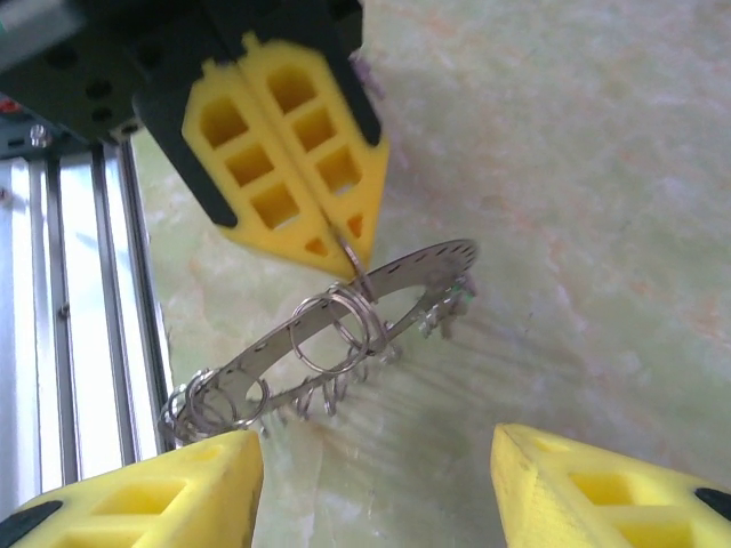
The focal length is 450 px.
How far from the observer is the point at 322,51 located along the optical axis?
0.358 ft

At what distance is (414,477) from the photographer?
246 mm

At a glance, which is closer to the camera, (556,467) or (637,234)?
(556,467)

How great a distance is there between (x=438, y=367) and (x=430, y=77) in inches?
9.99

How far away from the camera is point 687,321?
0.30 meters

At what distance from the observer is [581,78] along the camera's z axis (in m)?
0.40

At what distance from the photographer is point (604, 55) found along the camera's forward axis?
1.367 ft

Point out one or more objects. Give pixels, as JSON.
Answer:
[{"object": "keyring", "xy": [343, 331]}]

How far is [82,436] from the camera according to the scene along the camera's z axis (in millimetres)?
244

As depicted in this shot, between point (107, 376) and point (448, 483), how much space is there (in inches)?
8.11

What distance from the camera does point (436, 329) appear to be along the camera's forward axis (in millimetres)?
285

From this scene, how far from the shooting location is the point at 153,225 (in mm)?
300

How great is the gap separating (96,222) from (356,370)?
0.20 m

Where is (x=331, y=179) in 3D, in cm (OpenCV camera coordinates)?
(-1.0, -2.6, 12.2)

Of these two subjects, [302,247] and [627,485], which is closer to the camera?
[627,485]

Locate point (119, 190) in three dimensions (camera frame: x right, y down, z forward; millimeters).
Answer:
(-176, -60, 312)

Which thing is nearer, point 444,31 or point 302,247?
point 302,247

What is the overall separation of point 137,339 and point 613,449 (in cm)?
29.4
